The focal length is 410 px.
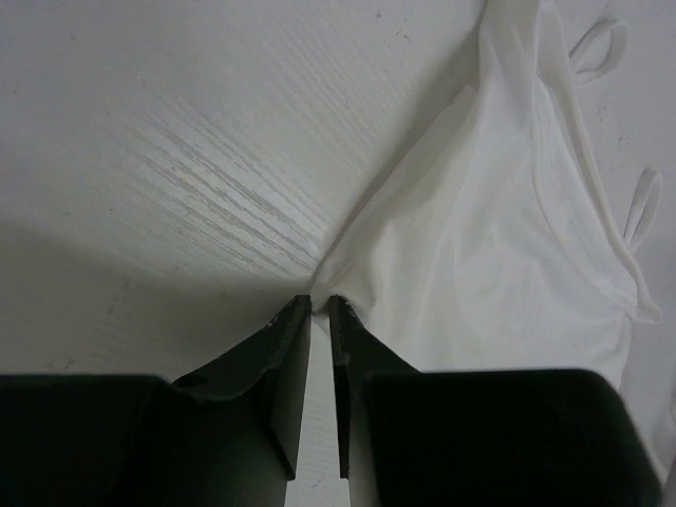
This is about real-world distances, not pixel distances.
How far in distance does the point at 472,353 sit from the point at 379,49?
0.158 m

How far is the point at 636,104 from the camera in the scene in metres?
0.296

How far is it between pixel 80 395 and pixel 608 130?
0.338 metres

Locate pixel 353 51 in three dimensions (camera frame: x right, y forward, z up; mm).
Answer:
(8, 145, 73)

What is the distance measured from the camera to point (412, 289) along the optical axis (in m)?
0.174

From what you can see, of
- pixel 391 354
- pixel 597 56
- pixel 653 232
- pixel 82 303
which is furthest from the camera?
pixel 653 232

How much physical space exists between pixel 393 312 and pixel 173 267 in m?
0.090

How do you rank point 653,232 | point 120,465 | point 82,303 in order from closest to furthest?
point 120,465 → point 82,303 → point 653,232

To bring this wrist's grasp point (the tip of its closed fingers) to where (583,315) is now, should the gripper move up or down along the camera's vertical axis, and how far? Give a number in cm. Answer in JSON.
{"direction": "down", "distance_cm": 2.4}

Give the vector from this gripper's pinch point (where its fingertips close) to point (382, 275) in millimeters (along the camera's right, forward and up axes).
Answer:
(25, 13, 10)

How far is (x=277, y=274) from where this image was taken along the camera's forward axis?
0.474 feet

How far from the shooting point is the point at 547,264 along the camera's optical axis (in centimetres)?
24.3

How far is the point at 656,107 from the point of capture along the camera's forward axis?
0.319m

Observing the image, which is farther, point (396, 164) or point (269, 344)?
point (396, 164)

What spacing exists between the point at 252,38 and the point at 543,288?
8.51 inches

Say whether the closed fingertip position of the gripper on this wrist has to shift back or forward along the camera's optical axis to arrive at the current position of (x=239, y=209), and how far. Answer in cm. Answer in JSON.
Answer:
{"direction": "back", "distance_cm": 1.8}

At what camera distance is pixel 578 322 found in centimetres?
29.2

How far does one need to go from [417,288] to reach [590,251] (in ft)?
0.536

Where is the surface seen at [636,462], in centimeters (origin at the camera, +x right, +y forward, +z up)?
(2.2, 2.9, -1.5)

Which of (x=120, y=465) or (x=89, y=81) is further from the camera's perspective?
(x=89, y=81)

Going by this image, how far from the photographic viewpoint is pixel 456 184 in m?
0.174

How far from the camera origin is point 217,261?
0.130 metres

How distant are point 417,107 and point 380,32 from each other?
3.3cm

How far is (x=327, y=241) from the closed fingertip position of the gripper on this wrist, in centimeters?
2.4

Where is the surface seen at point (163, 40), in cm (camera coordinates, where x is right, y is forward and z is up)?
(-4.5, 10.9, 5.8)

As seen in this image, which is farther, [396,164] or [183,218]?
[396,164]

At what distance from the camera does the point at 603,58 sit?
253mm
